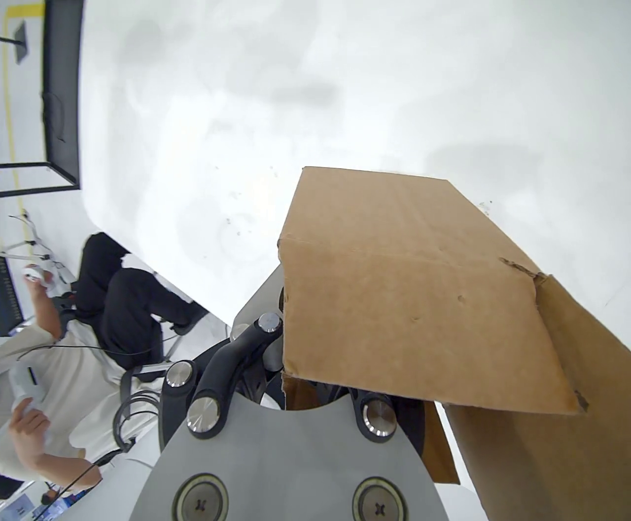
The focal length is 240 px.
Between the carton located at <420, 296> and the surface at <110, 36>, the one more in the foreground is the carton located at <420, 296>.
